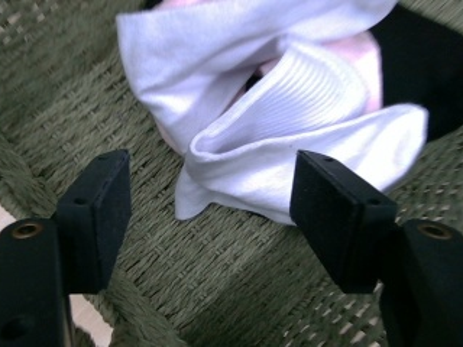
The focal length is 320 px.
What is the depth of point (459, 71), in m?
0.22
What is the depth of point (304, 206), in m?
0.10
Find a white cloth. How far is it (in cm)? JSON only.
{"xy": [290, 145], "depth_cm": 16.3}
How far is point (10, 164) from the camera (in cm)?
17.4
